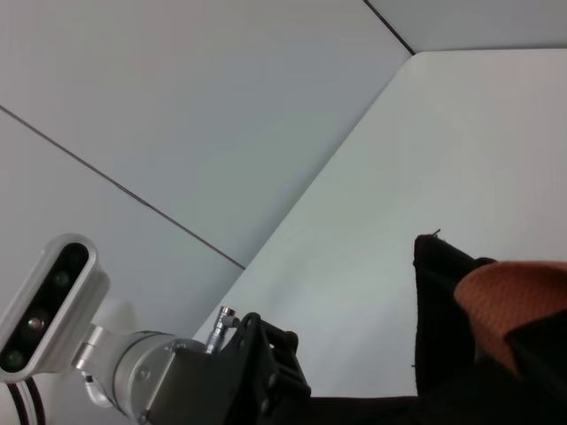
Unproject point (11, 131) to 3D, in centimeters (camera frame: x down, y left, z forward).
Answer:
(-10.2, 34.5, 67.1)

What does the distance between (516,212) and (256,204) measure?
44.1cm

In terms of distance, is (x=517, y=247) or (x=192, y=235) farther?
(x=192, y=235)

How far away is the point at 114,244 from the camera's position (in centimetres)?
76.6

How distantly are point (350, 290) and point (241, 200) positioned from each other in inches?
11.92

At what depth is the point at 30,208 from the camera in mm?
708

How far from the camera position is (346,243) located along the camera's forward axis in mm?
624

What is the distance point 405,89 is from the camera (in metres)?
0.740

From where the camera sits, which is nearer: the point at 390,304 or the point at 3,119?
the point at 390,304

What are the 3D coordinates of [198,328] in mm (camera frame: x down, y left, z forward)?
(181, 145, 853)

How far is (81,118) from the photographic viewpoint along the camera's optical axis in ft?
2.289

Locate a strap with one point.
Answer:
[515,300]

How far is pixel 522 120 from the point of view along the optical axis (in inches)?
20.63

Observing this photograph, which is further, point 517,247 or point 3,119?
point 3,119

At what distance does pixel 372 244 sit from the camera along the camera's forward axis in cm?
58.4

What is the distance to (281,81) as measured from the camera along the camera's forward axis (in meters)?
0.783

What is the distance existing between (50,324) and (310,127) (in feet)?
1.903

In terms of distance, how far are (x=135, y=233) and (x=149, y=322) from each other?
148mm
